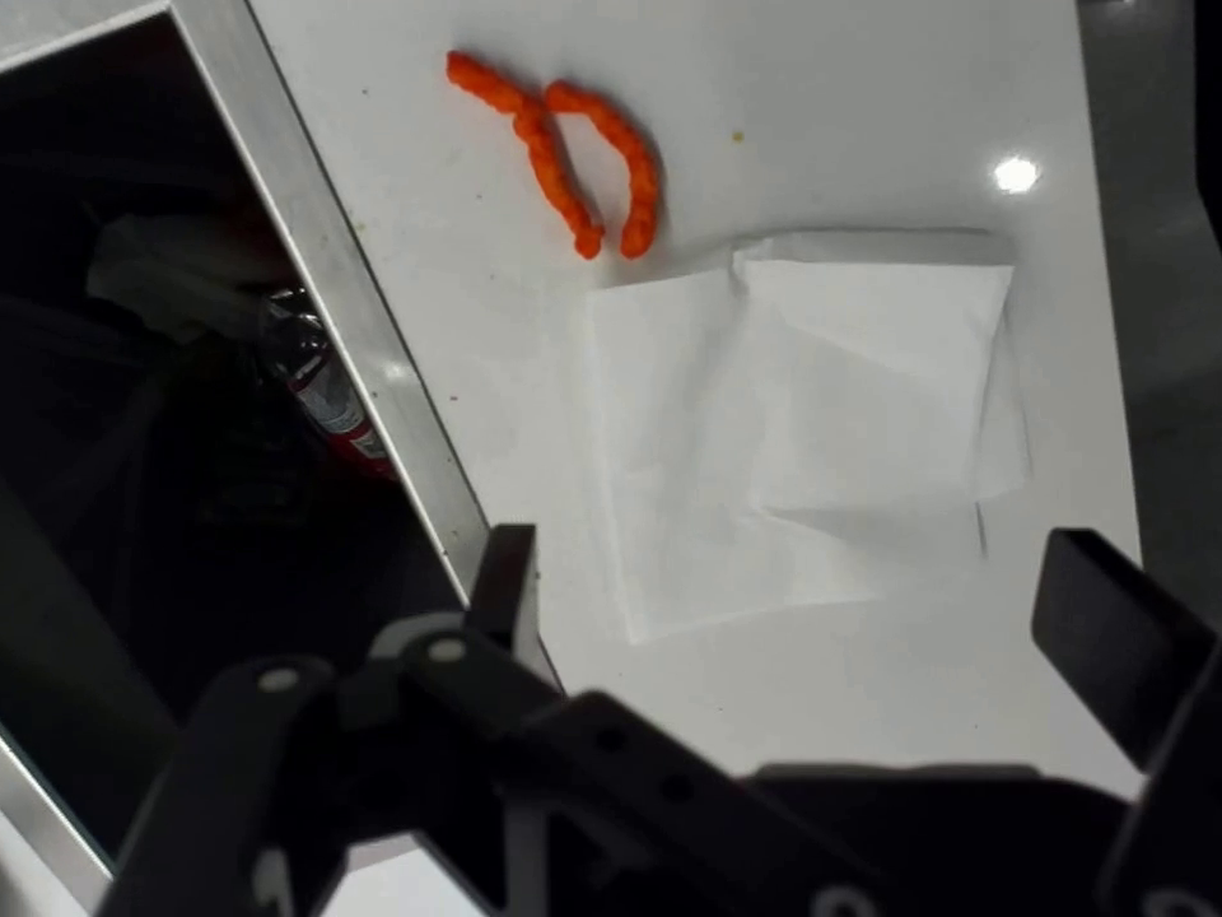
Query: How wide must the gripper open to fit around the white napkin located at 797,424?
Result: Roughly 131 millimeters.
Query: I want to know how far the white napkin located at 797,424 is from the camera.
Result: Roughly 288 millimeters.
